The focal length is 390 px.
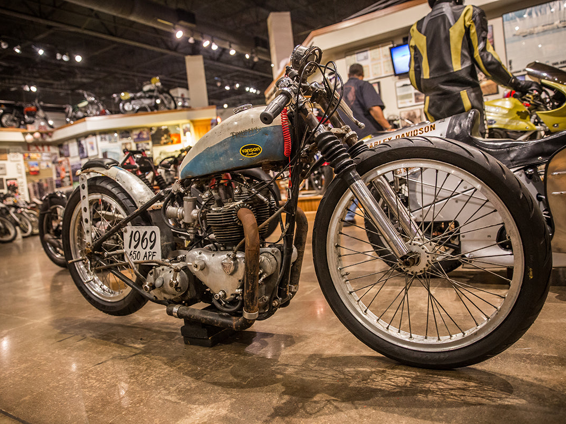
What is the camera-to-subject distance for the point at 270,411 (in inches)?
50.8

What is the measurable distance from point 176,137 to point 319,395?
11.0m

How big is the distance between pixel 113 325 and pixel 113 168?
3.15 feet

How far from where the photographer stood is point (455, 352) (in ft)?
4.44

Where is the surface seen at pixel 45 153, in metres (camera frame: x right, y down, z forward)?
(-7.75, -1.90, 12.54)

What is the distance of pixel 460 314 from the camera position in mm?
1953

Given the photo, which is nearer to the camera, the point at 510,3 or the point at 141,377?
the point at 141,377

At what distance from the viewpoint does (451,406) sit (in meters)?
1.20

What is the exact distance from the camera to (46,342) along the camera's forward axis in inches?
85.0

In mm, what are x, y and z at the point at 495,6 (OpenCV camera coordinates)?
(2938, -2856, 5394)

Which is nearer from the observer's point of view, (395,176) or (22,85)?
(395,176)

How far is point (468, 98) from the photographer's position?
275 cm

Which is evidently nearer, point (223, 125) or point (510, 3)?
point (223, 125)

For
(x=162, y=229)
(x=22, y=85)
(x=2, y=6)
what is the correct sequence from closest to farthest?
1. (x=162, y=229)
2. (x=2, y=6)
3. (x=22, y=85)

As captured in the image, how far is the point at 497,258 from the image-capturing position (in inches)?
84.1

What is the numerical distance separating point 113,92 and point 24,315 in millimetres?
18702

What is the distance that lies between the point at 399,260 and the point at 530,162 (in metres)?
1.32

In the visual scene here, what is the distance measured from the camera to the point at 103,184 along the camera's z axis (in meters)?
2.26

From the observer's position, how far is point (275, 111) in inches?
53.8

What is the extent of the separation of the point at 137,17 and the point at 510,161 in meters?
9.85

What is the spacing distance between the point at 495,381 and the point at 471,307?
768mm

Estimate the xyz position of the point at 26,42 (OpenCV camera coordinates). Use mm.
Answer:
(-7771, -5144, 11629)

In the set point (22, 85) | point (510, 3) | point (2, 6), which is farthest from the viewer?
point (22, 85)
